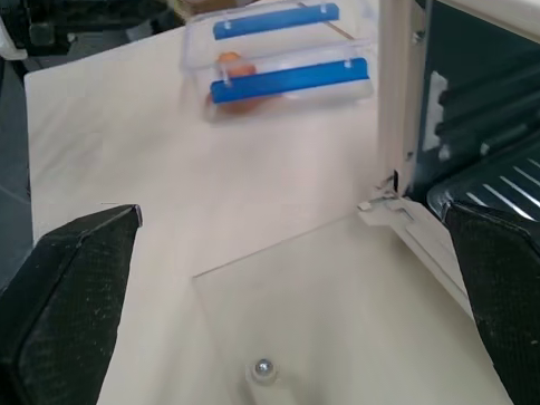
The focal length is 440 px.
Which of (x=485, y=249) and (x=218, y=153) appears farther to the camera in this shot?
(x=218, y=153)

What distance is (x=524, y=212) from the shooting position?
0.276m

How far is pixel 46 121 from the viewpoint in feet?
1.699

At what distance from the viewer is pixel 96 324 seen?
0.077m

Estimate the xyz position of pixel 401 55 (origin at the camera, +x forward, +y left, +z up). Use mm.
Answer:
(232, -70, 79)

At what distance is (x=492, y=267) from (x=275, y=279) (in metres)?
0.242

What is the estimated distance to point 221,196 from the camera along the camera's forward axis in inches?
15.32

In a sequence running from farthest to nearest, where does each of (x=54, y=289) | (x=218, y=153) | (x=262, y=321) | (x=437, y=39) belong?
(x=218, y=153), (x=262, y=321), (x=437, y=39), (x=54, y=289)

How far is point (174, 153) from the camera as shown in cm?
44.4

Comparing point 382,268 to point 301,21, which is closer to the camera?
point 382,268

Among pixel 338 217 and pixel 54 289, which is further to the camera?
pixel 338 217

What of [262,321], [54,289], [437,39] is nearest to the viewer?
[54,289]

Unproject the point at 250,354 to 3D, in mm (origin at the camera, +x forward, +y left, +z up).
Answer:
(281, 12, -95)

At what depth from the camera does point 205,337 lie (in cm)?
29.4

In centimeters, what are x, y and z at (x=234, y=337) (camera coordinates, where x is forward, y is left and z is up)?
(29.1, 2.3, -8.8)

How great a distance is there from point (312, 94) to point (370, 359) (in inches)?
12.06

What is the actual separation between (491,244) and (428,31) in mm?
173

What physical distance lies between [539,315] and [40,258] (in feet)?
0.259

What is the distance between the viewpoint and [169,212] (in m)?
0.384

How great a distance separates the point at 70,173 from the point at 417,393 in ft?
1.207

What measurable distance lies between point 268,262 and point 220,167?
0.418 feet

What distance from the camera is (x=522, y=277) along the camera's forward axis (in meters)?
0.072

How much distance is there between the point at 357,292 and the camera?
299 millimetres
